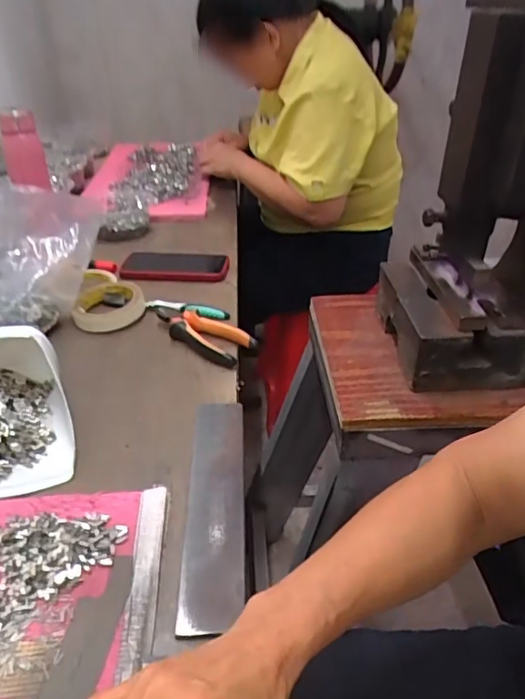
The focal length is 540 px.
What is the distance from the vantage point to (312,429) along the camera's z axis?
103.6cm

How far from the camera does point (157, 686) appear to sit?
27.5cm

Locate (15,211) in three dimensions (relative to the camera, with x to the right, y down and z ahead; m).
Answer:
(-0.319, -0.179, 0.695)

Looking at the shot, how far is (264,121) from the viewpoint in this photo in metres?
1.308

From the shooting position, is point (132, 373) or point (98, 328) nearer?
point (132, 373)

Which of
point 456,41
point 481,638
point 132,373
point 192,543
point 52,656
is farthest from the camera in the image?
point 456,41

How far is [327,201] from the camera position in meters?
1.088

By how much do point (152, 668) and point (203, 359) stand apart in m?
0.396

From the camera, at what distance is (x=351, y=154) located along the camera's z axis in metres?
1.068

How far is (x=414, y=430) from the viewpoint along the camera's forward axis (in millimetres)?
630

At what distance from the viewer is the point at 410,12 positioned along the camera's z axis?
1420mm

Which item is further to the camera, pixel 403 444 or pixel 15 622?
pixel 403 444

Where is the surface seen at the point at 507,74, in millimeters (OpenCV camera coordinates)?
(242, -271, 530)

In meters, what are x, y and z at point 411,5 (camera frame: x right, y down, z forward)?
(0.392, -0.907, 1.415)

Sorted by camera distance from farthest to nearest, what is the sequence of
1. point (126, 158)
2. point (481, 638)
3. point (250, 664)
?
point (126, 158)
point (481, 638)
point (250, 664)

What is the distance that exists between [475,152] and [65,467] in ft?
1.733

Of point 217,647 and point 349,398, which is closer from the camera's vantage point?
point 217,647

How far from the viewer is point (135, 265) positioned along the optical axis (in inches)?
33.25

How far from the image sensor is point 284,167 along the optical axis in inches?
43.80

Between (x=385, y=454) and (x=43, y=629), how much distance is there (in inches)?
16.32

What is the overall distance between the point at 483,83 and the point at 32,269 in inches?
22.07

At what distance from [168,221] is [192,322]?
43.6cm

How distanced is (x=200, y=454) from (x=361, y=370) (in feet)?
0.888
